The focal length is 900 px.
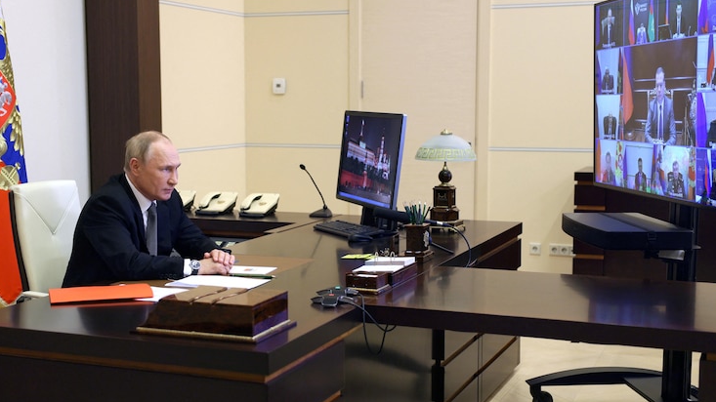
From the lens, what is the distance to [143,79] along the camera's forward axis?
17.2 feet

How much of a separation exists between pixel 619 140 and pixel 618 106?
13 cm

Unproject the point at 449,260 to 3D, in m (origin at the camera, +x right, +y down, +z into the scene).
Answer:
(0.34, 0.22, 3.31)

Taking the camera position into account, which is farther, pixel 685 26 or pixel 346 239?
pixel 346 239

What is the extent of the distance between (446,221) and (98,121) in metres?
2.40

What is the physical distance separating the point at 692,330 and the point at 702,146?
0.89 metres

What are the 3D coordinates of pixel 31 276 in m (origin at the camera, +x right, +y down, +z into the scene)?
(-1.21, 0.28, 3.35)

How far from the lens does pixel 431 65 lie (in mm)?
6484

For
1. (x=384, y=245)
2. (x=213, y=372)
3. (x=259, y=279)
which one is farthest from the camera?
(x=384, y=245)

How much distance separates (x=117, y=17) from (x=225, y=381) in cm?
366

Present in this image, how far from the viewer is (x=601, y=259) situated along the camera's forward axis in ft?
18.1

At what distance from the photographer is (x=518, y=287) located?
2.82 meters

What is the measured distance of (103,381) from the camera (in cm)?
215

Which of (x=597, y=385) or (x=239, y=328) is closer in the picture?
(x=239, y=328)

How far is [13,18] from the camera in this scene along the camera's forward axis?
4813mm

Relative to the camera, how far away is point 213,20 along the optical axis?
6518 millimetres

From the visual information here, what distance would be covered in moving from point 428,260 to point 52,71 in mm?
2831

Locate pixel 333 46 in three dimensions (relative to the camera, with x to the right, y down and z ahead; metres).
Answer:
(-0.18, -1.15, 6.73)

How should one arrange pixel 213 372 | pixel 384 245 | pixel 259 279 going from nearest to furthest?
1. pixel 213 372
2. pixel 259 279
3. pixel 384 245

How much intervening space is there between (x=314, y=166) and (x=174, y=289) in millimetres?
4157

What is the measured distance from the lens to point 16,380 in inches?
87.6

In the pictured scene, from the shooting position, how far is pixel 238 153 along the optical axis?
6938mm

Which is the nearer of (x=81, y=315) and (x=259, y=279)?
(x=81, y=315)
